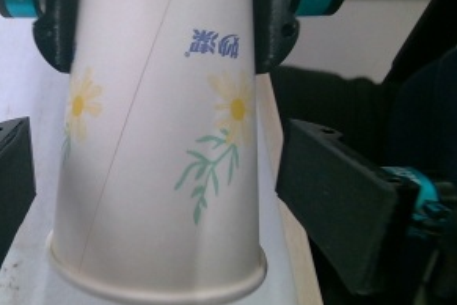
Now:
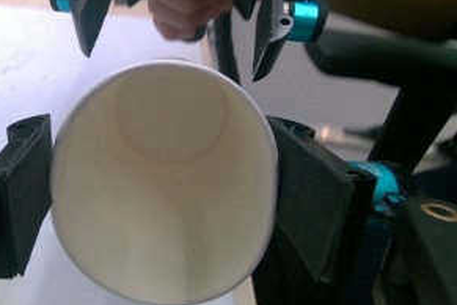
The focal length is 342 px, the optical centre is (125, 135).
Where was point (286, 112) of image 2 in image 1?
out of view
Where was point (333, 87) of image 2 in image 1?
out of view
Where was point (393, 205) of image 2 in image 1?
on the gripper
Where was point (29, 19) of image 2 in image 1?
out of view
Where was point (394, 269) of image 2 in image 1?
on the gripper
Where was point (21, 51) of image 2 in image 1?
out of view
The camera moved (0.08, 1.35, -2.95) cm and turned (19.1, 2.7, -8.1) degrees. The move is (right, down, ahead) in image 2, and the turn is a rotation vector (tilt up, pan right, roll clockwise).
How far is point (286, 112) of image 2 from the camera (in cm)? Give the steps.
Match in image 1: out of view, so can't triangulate
Depth by eye ≈ 120.1 cm
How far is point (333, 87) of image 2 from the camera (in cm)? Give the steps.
Match in image 1: out of view, so can't triangulate
Depth by eye ≈ 131.4 cm
